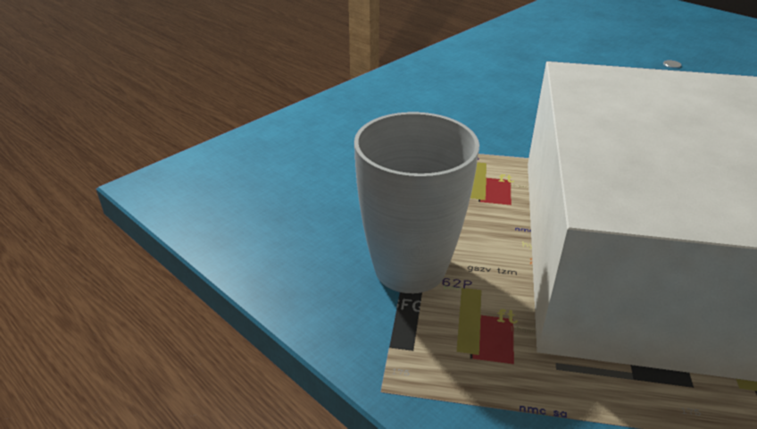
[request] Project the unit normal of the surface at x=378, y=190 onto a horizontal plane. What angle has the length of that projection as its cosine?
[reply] ~3°.
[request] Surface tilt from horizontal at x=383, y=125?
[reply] ~89°.
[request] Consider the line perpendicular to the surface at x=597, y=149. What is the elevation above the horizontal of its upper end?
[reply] ~90°.
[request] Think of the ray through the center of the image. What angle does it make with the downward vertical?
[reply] ~53°.
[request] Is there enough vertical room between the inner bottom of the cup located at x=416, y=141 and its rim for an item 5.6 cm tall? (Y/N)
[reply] Y.
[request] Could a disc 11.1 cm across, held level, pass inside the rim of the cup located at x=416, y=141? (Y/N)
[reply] N.
